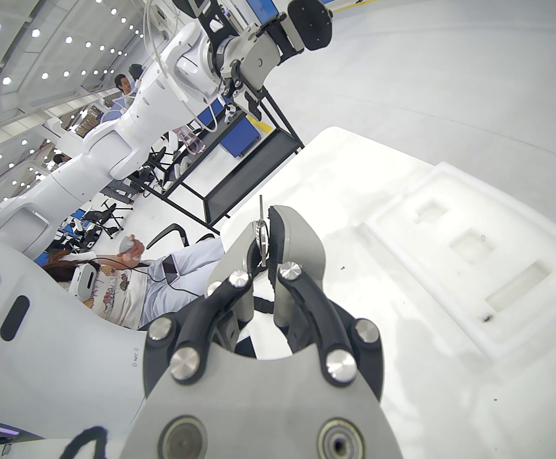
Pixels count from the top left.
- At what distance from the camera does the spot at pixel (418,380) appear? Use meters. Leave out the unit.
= 0.308
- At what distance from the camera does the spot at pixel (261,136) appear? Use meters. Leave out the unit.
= 2.490
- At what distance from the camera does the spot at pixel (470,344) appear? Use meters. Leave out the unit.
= 0.292
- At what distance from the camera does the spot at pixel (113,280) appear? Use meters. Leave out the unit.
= 0.863
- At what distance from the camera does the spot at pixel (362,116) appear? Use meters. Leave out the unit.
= 1.672
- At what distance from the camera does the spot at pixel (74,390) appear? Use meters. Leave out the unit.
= 0.282
